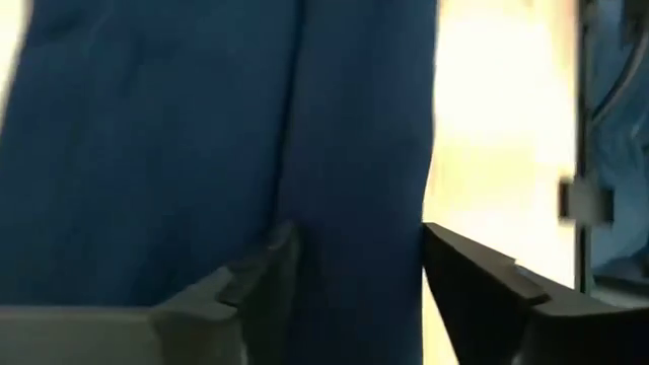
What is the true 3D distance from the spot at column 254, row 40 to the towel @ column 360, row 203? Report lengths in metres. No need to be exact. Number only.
0.07
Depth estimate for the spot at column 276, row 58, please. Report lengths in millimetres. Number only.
118
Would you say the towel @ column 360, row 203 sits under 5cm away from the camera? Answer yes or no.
No
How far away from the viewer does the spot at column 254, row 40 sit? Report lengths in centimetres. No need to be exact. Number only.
11
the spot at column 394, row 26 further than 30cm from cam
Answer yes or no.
No
